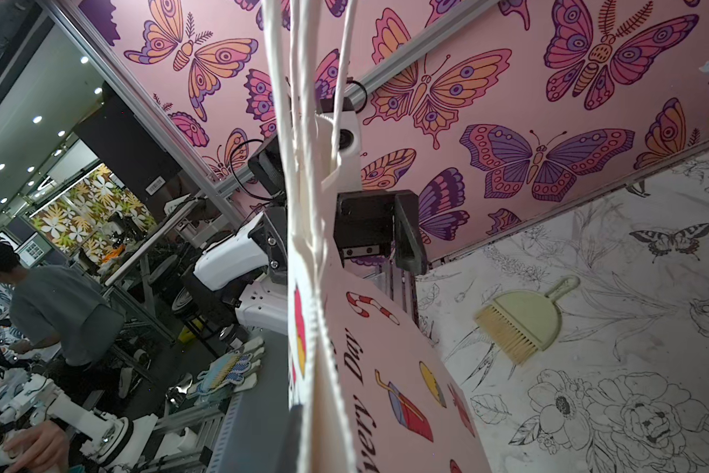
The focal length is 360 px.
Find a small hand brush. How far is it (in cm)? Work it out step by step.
Location: (519, 320)
Opposite edges: (496, 344), (573, 276)
Apparent size = sqrt((573 - 496)**2 + (344 - 276)**2) = 103 px
Actual size ~ 16.0 cm
Distance = focal length * actual size / apparent size = 360 * 16.0 / 103 = 55.9 cm
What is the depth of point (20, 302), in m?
2.312
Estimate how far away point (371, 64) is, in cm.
67.9
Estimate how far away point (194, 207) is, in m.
1.034
